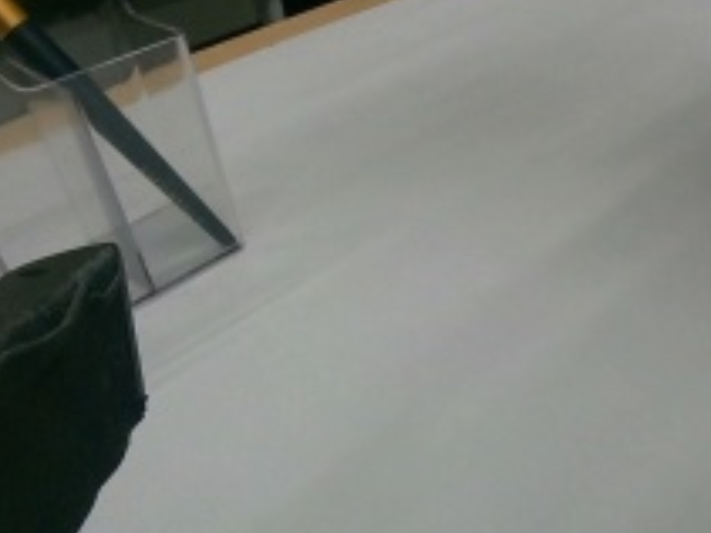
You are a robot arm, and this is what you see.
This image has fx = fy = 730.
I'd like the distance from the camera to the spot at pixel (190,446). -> ~8.6 in
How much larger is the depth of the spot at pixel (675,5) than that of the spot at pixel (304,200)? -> ~5.8 in
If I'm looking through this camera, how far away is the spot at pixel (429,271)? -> ~10.7 in
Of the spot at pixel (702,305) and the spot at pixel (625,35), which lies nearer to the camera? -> the spot at pixel (702,305)
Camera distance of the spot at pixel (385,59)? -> ~18.0 in
